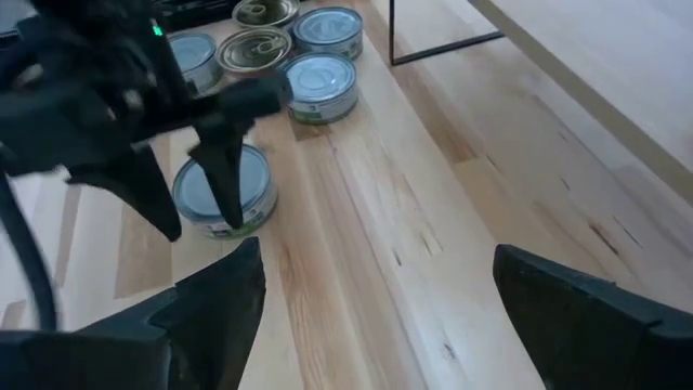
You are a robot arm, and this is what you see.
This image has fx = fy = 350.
**Question:** left or right of the jaws: the tin at (328, 28)
Tell me briefly.
**Answer:** Left, no doubt.

**Question:** how about the tin at (328, 28), up or down from the tool axis in the gripper cam? Tell me briefly.
**Answer:** Up from the camera's view.

**Question:** Teleop check — nudging the hand 10 inches forward, would it still be short of the tin at (328, 28)?
**Answer:** Yes

